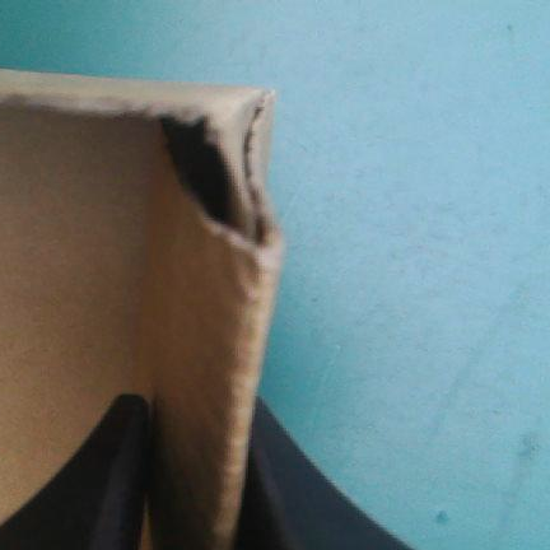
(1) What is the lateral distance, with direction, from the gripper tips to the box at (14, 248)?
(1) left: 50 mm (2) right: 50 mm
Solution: 1
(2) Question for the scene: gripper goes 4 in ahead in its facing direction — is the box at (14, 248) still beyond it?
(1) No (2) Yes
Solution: 1
